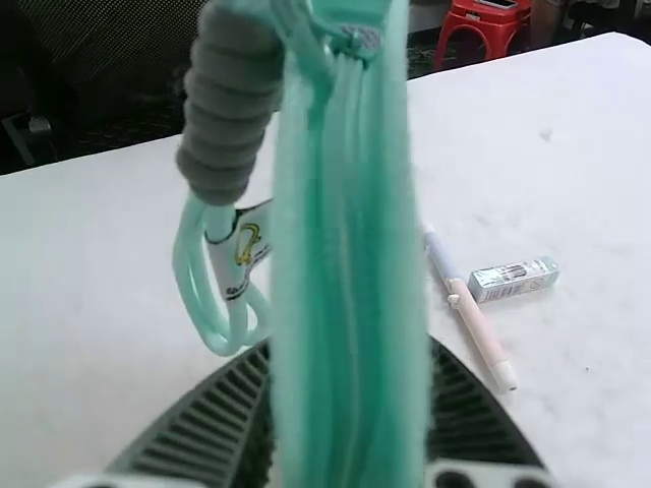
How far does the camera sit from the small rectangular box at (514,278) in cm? 30.5 centimetres
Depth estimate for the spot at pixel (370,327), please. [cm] 9.1 centimetres
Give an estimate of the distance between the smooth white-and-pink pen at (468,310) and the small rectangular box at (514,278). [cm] 4.1 centimetres
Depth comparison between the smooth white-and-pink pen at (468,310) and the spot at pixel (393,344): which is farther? the smooth white-and-pink pen at (468,310)
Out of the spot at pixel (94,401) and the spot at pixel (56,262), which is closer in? the spot at pixel (94,401)
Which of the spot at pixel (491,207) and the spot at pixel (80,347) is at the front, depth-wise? the spot at pixel (80,347)
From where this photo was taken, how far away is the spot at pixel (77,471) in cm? 23.4 centimetres
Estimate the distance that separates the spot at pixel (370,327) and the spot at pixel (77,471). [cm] 22.1 centimetres
